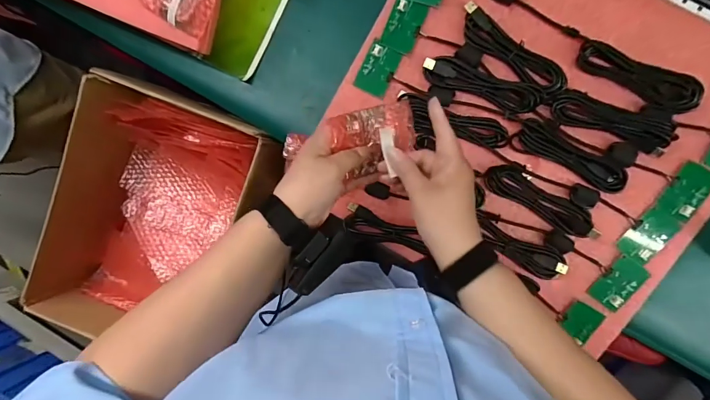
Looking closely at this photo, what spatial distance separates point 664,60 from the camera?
0.44m

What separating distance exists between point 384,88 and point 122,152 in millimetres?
478

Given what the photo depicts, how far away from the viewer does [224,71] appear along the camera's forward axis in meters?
0.56

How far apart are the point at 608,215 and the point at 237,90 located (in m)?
0.54

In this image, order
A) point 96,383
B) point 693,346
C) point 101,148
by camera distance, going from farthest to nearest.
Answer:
point 101,148
point 693,346
point 96,383

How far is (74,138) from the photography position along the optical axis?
1.899 feet

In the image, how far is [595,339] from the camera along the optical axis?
19.79 inches

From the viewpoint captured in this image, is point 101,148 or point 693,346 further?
point 101,148

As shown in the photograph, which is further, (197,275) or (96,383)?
(197,275)

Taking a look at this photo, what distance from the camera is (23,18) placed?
64.3 cm

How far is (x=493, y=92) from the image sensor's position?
18.91 inches

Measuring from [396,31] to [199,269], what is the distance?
1.266ft

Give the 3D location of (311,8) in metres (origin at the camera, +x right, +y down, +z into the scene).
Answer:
(-0.063, -0.277, 0.542)

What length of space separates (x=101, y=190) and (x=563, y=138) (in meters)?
0.73

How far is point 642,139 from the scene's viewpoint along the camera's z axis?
0.47 metres

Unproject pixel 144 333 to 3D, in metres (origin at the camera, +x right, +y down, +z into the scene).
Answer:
(-0.164, 0.104, 0.293)

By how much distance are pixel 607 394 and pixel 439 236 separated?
17.0 cm

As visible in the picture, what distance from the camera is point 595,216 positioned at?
0.49m

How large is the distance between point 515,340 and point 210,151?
1.707ft

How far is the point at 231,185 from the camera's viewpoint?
67.5 cm

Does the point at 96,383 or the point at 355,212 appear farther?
the point at 355,212

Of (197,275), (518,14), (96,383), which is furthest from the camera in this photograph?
(518,14)

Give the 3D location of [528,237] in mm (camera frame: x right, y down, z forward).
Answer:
(234, 50, 504)
